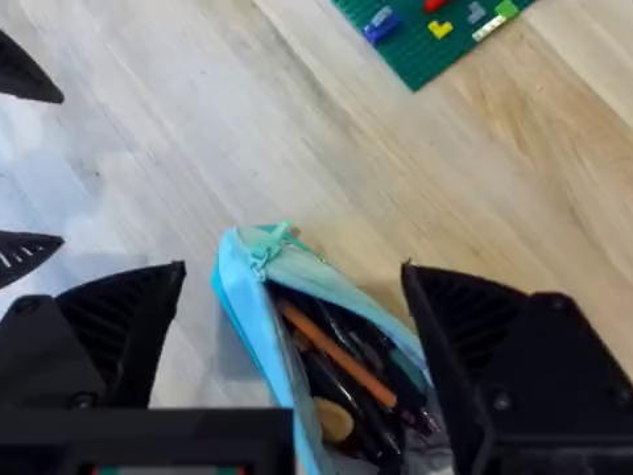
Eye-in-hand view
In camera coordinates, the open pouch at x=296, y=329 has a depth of 35.7 cm.
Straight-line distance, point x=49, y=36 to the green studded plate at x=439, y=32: 36.7 cm.
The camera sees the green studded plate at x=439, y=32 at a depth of 43.4 cm.
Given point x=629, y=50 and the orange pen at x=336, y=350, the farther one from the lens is point x=629, y=50.
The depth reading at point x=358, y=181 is 42.1 cm.
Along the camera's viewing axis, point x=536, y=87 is 43.2 cm out.
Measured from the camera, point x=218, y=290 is 39.3 cm away.
